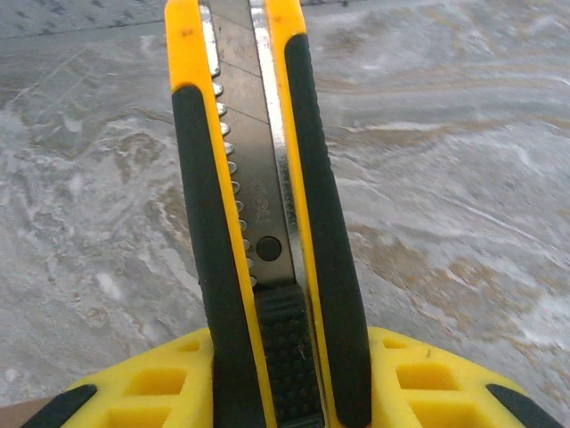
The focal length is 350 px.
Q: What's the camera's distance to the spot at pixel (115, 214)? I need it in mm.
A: roughly 306 millimetres
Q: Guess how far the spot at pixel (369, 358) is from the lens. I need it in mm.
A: roughly 73 millimetres
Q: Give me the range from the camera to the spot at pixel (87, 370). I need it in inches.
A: roughly 10.7 inches
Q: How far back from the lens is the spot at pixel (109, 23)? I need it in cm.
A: roughly 39.8 centimetres
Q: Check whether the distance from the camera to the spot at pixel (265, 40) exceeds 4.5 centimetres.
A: yep
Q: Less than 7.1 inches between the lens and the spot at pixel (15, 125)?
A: nope
